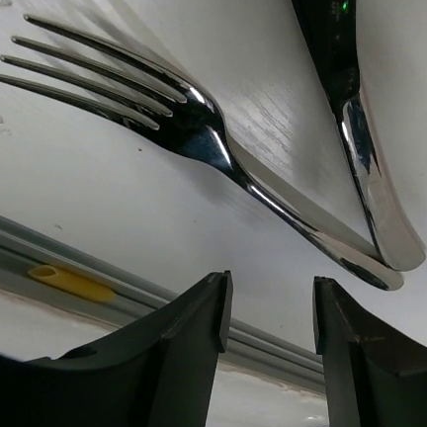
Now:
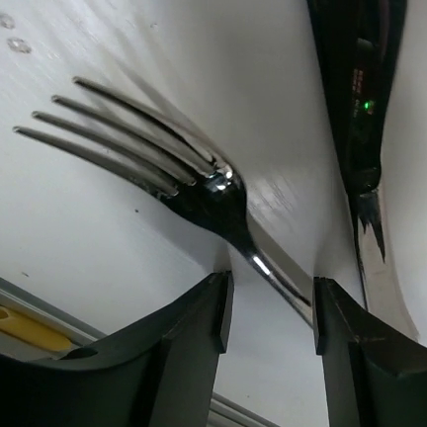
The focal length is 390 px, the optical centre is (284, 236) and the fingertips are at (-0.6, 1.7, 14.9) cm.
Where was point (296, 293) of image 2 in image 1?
[297, 217]
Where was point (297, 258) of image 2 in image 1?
[294, 179]
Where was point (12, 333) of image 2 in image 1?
[62, 288]
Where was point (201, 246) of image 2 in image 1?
[198, 179]
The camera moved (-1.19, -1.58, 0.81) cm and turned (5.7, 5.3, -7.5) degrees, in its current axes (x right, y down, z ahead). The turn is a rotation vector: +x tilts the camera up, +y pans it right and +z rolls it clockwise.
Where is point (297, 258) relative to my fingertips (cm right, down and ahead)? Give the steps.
In image 1: (294, 179)
Lens distortion: small
With the camera's turn undone = (294, 179) rotated by (-5.7, -5.3, 7.5) degrees = (263, 217)
Shift in y = 217 - 258 = -41 px
Pixels from centre = 217 - 236 = -19 px
Depth = (focal length × move down - pixels from centre × move ahead) / shift = (390 × (-1.58) - (-19) × 0.81) / (-41) = (-616.2 - (-15.39)) / (-41) = -600.81 / (-41) = 14.7 cm
Right of the camera = (x - centre x) × depth / focal length = (297 - 284) × 14.7 / 390 = 0.5 cm
Down from the camera = (y - centre y) × depth / focal length = (258 - 236) × 14.7 / 390 = 0.8 cm
From the fingertips = (right, down, depth) - fingertips = (0.5, 0.8, 14.7) - (-0.6, 1.7, 14.9) = (1.1, -0.9, -0.2) cm
Is that point where the fingertips would close? maybe
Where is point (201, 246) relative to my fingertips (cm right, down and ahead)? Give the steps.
In image 1: (198, 179)
Lens distortion: small
With the camera's turn undone = (198, 179) rotated by (-5.7, -5.3, 7.5) degrees = (166, 204)
Shift in y = 204 - 246 = -42 px
Pixels from centre = 204 - 236 = -32 px
Depth = (focal length × move down - pixels from centre × move ahead) / shift = (390 × (-1.58) - (-32) × 0.81) / (-42) = (-616.2 - (-25.92)) / (-42) = -590.28 / (-42) = 14.1 cm
Right of the camera = (x - centre x) × depth / focal length = (201 - 284) × 14.1 / 390 = -3.0 cm
Down from the camera = (y - centre y) × depth / focal length = (246 - 236) × 14.1 / 390 = 0.4 cm
From the fingertips = (right, down, depth) - fingertips = (-3.0, 0.4, 14.1) - (-0.6, 1.7, 14.9) = (-2.4, -1.3, -0.8) cm
Is that point where the fingertips would close? maybe
